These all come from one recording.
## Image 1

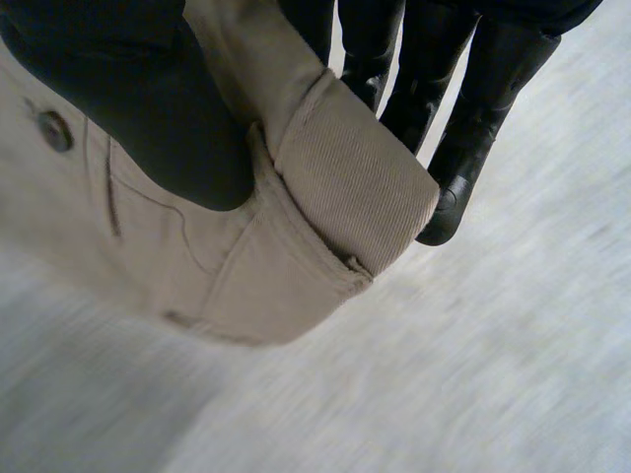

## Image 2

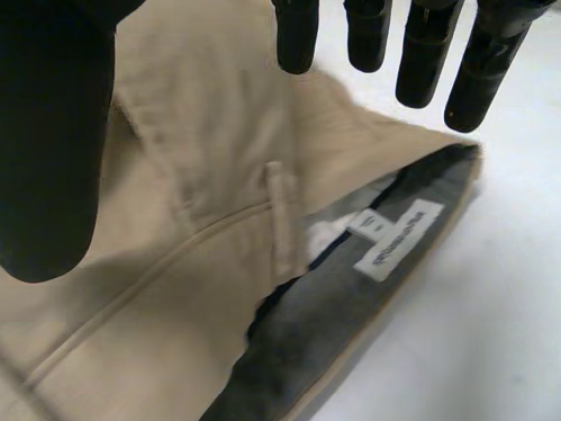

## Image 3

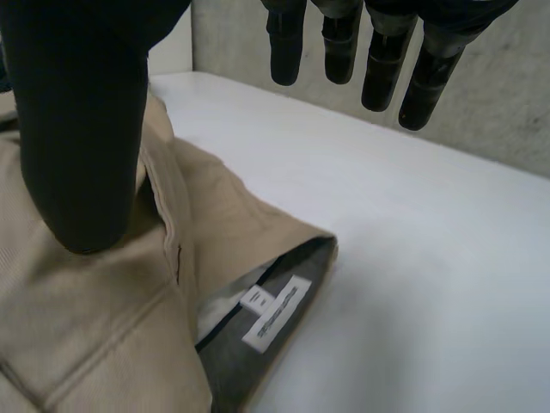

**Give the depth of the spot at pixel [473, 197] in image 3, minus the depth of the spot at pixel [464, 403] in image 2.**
10.0 inches

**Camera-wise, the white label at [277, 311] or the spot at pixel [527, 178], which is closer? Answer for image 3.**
The white label at [277, 311]

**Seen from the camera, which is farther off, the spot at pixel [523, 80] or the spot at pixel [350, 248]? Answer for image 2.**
The spot at pixel [523, 80]

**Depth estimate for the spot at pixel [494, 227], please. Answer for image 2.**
10.1 inches

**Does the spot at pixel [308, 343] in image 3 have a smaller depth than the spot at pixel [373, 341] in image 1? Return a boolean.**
True

